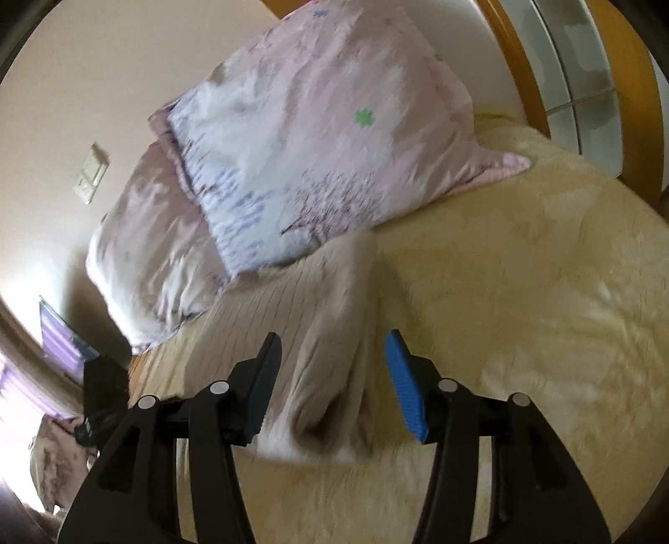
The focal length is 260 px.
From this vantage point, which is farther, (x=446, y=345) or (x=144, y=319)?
(x=144, y=319)

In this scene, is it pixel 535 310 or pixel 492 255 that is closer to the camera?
pixel 535 310

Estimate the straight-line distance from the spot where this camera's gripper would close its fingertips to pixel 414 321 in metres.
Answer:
0.10

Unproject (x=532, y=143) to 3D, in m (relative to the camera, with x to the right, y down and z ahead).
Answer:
(0.284, -0.184, 0.253)

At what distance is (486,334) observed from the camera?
0.16 m

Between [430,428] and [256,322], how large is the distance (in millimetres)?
232

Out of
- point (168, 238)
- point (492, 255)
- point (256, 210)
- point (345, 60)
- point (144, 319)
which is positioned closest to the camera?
point (492, 255)

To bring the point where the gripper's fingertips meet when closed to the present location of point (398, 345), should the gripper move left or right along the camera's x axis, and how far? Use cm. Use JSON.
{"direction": "right", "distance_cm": 2.6}

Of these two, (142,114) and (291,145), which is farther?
(142,114)

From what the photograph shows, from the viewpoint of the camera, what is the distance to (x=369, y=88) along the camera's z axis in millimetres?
236

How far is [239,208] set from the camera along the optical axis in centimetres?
33.5

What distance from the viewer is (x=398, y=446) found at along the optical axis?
0.14 meters

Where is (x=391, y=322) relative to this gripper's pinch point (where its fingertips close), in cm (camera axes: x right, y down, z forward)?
(4.9, 0.8, 9.0)

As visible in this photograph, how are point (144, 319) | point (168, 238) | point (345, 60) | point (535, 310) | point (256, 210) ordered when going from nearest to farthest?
point (535, 310), point (345, 60), point (256, 210), point (168, 238), point (144, 319)

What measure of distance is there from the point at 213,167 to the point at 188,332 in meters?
0.34

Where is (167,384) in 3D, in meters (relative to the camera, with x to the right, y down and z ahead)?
(-0.315, 0.214, 0.380)

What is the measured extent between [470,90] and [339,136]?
0.32 meters

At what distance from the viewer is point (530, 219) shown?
0.19 metres

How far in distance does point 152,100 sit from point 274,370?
572 millimetres

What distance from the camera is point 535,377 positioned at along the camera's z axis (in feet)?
0.38

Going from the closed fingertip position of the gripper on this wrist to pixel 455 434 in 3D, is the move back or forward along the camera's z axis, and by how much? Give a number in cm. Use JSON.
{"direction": "back", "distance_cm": 7.6}

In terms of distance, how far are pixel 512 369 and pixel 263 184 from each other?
0.32 m

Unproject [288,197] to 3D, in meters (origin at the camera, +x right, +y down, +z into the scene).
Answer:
(-0.056, -0.092, 0.304)

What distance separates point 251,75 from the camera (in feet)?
0.88

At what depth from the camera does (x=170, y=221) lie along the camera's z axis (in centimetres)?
39.7

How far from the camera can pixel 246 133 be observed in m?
0.29

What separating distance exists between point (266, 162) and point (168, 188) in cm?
23.5
